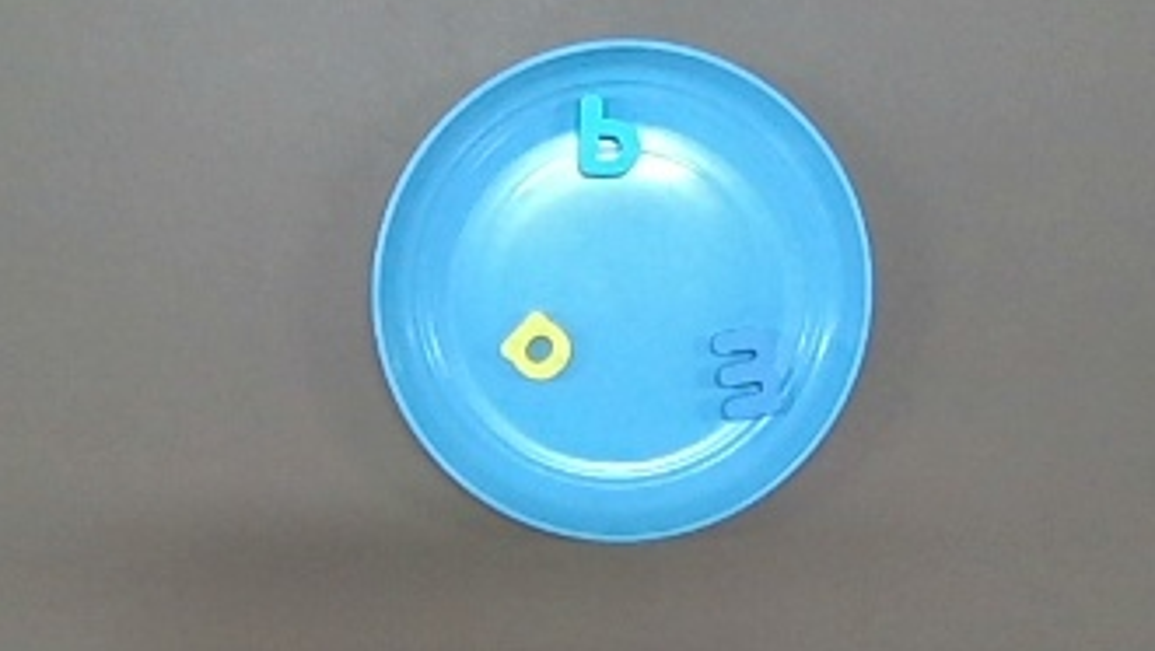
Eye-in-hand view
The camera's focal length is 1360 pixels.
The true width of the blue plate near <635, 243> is 20 cm.
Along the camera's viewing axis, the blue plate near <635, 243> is 55 cm out.
